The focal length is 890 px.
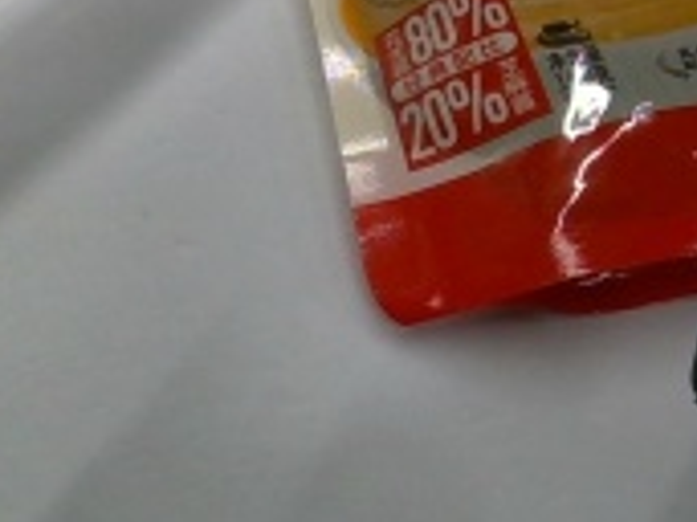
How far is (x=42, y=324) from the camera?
0.463 feet

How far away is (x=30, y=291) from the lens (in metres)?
0.14

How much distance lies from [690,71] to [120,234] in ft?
0.31

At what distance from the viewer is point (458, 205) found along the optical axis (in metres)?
0.14

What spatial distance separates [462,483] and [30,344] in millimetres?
71

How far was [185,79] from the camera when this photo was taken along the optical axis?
0.16 m

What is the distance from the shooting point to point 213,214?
0.15 metres

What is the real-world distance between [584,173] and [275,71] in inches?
2.42

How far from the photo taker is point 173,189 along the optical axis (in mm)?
153

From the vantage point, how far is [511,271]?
5.25 inches

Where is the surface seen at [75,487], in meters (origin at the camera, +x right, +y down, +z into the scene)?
(-0.041, 0.034, 0.129)

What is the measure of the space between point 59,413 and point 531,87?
8.9cm

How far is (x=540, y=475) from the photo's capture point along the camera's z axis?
132 mm

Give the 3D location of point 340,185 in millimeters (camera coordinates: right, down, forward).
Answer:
(-2, -13, 154)

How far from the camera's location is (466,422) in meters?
0.14

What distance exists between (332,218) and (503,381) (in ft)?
0.13

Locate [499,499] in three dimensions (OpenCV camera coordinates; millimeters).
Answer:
(21, 34, 130)
